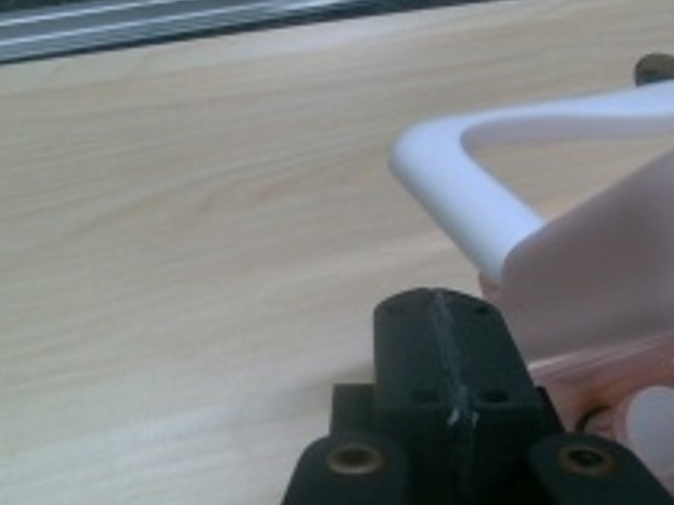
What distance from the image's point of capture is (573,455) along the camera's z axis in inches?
2.89

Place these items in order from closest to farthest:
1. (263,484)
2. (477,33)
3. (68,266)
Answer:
1. (263,484)
2. (68,266)
3. (477,33)

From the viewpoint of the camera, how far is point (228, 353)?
14.04 inches

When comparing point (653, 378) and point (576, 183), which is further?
point (576, 183)

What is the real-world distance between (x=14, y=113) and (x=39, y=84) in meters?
0.023

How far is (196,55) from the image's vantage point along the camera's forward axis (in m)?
0.429

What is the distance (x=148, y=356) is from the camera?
0.351 metres

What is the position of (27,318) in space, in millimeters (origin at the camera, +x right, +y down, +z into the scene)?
(-155, 33, 352)

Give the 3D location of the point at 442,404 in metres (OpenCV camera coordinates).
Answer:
(0.012, 0.018, 0.080)

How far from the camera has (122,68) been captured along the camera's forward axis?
420 millimetres

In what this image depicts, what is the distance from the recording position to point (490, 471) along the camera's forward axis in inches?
3.08

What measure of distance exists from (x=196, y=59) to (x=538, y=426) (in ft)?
1.280

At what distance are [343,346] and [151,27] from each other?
3.404 feet

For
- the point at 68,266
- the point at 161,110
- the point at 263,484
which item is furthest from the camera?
the point at 161,110

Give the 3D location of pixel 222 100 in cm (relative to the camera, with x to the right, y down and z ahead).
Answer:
(-6.7, -8.8, 41.8)

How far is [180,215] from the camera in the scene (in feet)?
1.264

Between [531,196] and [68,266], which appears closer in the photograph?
[68,266]

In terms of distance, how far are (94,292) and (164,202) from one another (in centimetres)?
6.2

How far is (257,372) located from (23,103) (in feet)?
0.665

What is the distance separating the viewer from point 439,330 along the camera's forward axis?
0.336ft

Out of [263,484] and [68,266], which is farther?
[68,266]

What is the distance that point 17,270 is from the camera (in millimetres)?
362

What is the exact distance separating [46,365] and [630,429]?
0.921 ft
